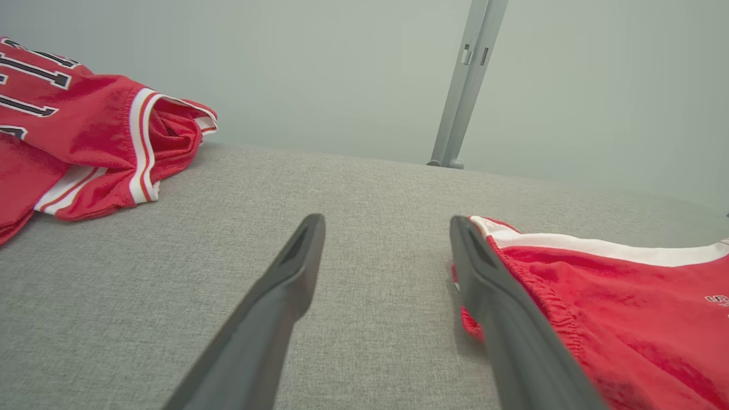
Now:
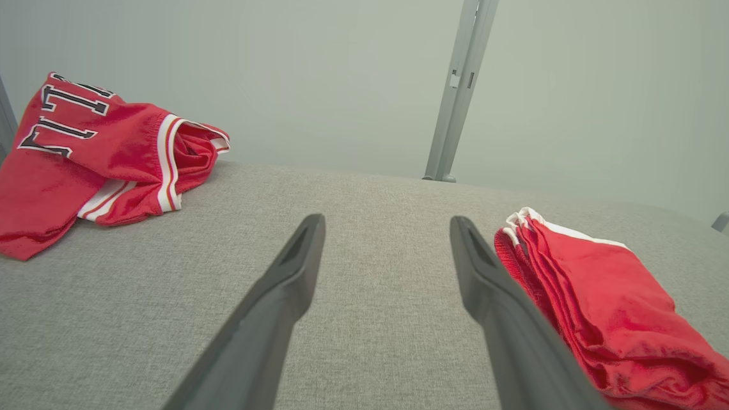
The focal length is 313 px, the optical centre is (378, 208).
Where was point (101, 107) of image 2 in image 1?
[63, 80]
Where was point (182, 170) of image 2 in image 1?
[160, 154]
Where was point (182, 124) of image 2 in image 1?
[159, 100]
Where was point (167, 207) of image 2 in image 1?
[141, 198]
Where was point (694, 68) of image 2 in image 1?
[722, 50]
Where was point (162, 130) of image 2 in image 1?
[135, 106]
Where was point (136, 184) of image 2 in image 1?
[106, 170]
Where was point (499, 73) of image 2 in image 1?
[516, 49]
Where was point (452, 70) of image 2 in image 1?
[464, 45]
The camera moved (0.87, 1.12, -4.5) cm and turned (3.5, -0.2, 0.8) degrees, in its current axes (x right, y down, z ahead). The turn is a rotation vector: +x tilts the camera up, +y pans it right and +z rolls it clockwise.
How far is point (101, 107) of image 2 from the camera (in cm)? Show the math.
In image 1: (63, 80)
Lens distortion: too large to triangulate
Depth: about 30.4 cm
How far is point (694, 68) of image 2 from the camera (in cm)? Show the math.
In image 1: (722, 50)
Lens distortion: too large to triangulate
Depth: about 73.2 cm
